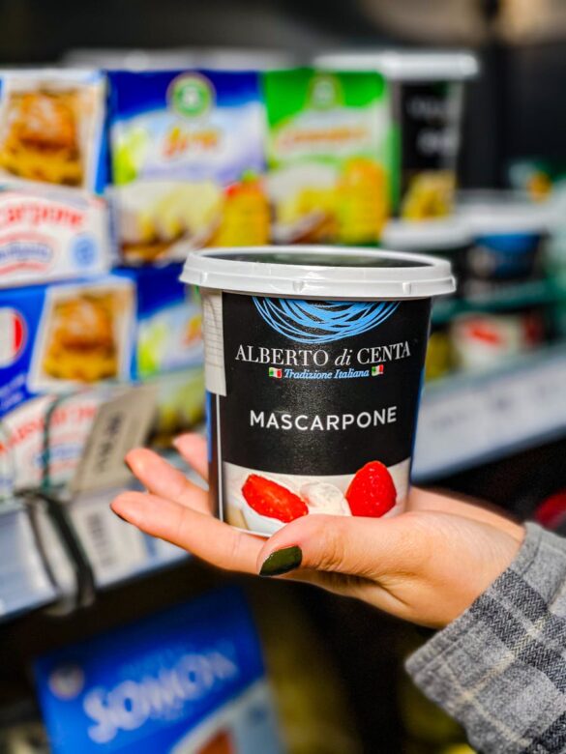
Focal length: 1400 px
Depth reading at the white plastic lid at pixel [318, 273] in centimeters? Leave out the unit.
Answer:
55
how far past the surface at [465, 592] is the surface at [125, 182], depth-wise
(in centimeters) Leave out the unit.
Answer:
12
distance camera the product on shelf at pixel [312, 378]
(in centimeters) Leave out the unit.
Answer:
56
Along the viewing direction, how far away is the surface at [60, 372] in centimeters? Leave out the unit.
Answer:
69
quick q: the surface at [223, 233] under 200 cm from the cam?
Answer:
yes
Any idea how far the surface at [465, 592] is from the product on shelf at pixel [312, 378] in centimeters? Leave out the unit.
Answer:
11
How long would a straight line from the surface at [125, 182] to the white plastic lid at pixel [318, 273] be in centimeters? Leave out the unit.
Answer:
19
